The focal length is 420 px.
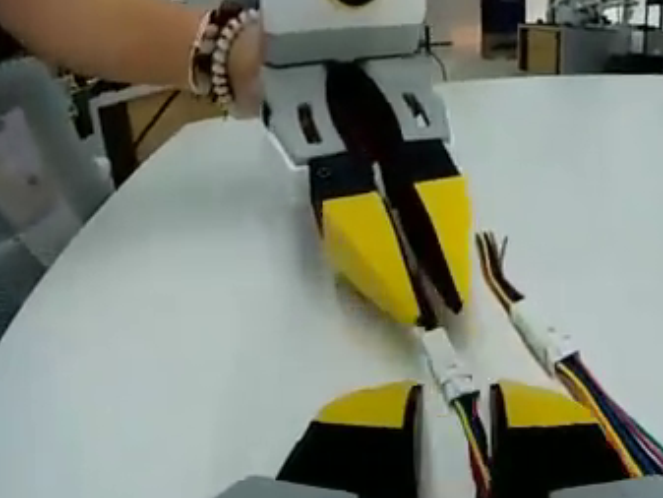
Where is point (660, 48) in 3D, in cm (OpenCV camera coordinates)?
(383.8, -243.2, 342.1)

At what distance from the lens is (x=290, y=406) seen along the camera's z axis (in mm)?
137

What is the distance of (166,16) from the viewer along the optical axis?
24.6cm

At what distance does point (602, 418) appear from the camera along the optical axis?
98 millimetres

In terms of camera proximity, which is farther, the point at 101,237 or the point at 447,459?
the point at 101,237

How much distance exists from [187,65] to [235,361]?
0.632 ft

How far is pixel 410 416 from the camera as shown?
0.323 ft

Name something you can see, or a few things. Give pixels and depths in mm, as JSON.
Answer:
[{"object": "white JST connector", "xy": [445, 367], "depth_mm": 133}]

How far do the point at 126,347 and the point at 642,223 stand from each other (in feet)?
0.905

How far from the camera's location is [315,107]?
0.174 meters

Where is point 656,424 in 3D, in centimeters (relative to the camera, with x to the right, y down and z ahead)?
(9.4, 5.9, 9.1)

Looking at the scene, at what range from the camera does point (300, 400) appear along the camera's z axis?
0.139m

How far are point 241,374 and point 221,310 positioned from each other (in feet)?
0.148

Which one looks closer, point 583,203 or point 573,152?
point 583,203

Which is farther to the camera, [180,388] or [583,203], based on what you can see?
[583,203]

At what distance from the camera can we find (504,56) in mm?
5072

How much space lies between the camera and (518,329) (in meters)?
0.143

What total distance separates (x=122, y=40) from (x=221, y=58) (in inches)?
3.80
